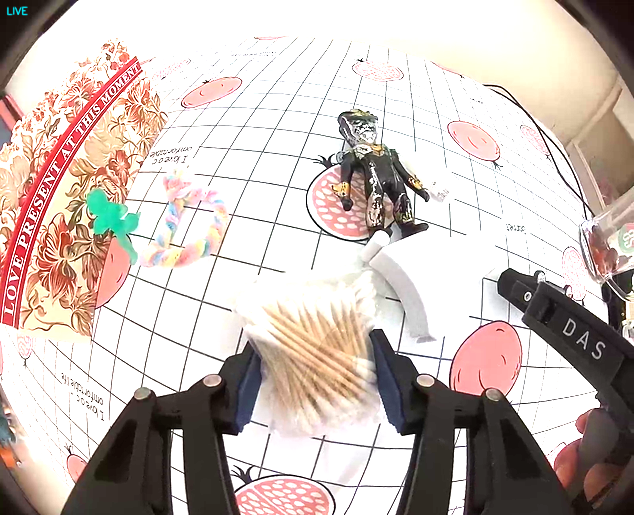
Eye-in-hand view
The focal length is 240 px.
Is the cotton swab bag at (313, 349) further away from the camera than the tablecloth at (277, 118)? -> no
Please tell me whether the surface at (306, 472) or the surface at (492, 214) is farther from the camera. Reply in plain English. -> The more distant is the surface at (492, 214).
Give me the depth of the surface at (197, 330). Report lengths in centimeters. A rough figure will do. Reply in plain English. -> That's 13 centimetres.
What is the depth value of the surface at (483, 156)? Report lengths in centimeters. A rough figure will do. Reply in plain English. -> It's about 18 centimetres away.
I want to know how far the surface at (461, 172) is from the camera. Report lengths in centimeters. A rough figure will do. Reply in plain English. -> The depth is 17 centimetres.
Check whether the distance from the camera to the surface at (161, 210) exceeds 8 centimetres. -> yes
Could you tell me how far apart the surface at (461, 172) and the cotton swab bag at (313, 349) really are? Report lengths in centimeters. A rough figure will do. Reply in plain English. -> About 19 centimetres.
